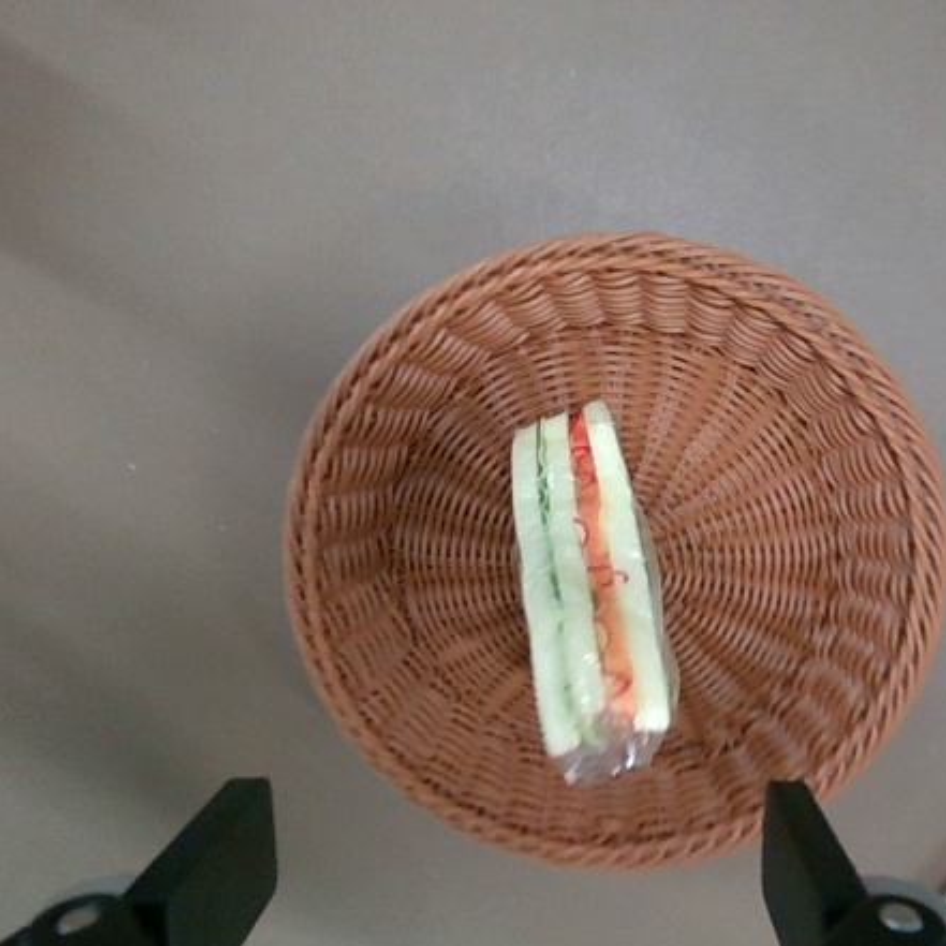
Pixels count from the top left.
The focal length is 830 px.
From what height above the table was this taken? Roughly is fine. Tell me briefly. The camera is at 404 mm.
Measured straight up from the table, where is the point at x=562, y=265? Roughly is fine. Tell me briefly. It's 54 mm up.
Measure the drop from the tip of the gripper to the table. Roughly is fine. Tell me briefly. I'd estimate 257 mm.
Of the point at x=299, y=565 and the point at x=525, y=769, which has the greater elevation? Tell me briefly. It's the point at x=299, y=565.
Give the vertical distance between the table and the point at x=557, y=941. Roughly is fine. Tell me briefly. Its height is 0 mm.
